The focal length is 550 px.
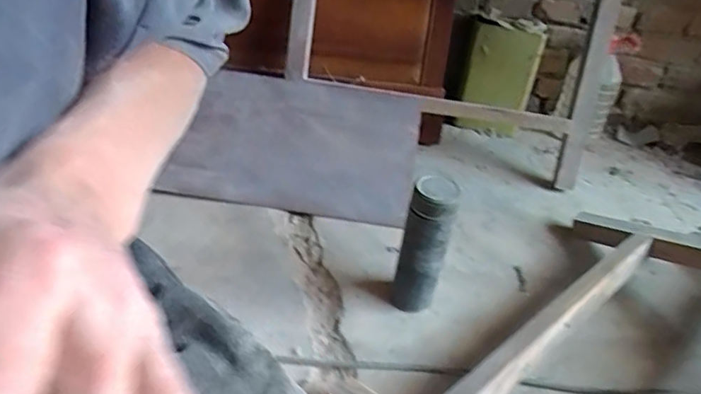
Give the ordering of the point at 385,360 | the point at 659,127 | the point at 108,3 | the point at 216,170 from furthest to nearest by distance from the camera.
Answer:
the point at 659,127 → the point at 216,170 → the point at 385,360 → the point at 108,3

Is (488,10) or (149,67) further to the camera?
(488,10)

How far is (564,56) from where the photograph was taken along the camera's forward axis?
1.373 metres

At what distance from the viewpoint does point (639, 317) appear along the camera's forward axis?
92.1 centimetres

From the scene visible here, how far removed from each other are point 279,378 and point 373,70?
1.005 m

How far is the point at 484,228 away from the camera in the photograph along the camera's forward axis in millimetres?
1050

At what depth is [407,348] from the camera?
31.16 inches

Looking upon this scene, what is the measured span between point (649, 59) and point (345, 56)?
0.857 metres

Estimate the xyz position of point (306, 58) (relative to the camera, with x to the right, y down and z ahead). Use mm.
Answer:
(-92, -290, 1158)

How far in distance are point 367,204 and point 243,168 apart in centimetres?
25.9

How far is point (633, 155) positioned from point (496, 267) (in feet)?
2.311

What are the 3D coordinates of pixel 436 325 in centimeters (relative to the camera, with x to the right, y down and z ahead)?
(13.1, 19.7, 83.7)

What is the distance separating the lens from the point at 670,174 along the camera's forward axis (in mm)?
1423

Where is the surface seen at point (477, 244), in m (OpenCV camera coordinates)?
(0.237, 0.088, 1.016)

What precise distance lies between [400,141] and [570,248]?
0.381m

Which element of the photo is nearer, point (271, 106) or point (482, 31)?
point (271, 106)

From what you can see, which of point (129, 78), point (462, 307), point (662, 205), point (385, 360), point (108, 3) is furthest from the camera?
point (662, 205)

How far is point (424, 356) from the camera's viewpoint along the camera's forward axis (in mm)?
776

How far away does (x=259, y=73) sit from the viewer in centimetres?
118.2

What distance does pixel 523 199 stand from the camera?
3.817ft

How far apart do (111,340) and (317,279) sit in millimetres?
734

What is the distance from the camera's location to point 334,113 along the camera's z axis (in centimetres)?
110.5

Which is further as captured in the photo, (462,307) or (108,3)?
(462,307)
